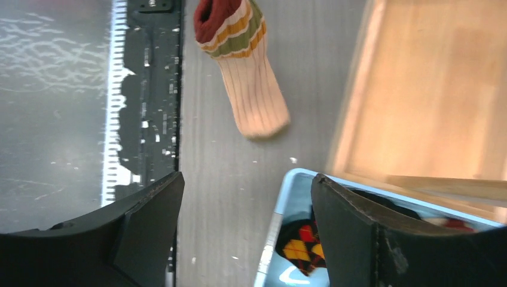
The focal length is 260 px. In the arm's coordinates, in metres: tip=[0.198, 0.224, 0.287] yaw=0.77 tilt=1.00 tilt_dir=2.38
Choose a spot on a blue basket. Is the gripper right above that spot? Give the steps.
Blue basket: at (278, 273)
Where the gripper would land: (258, 178)
Offset right in the image: about 0.031 m
Offset up in the image: about -0.150 m
Image right, in the arm's axes = (cos(yaw), sin(yaw)) = (cos(0.77), sin(0.77)) = (0.718, 0.696)
Image up, in the arm's axes = (-sin(yaw), cos(yaw)) = (-0.696, 0.718)
Move = offset right * image right + offset up * image up = 0.031 * (0.718, 0.696) + (-0.150) * (-0.696, 0.718) = (0.127, -0.086) m
New position = tip + move = (0.198, 0.224) + (0.127, -0.086) = (0.325, 0.138) m
Length of the move = sqrt(0.127^2 + (-0.086)^2) = 0.153 m
Lined up (within 0.02 m)? 0.153 >= 0.02, so no
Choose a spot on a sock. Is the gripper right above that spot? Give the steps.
Sock: at (229, 24)
Where the gripper would land: (258, 178)
Offset right in the image: about -0.011 m
Offset up in the image: about 0.103 m
Image right, in the arm's axes = (cos(yaw), sin(yaw)) = (cos(0.77), sin(0.77)) = (0.718, 0.696)
Image up, in the arm's axes = (-sin(yaw), cos(yaw)) = (-0.696, 0.718)
Move = offset right * image right + offset up * image up = -0.011 * (0.718, 0.696) + 0.103 * (-0.696, 0.718) = (-0.080, 0.066) m
New position = tip + move = (0.198, 0.224) + (-0.080, 0.066) = (0.118, 0.290) m
Length of the move = sqrt((-0.080)^2 + 0.066^2) = 0.104 m
Lined up (within 0.02 m)? 0.104 >= 0.02, so no
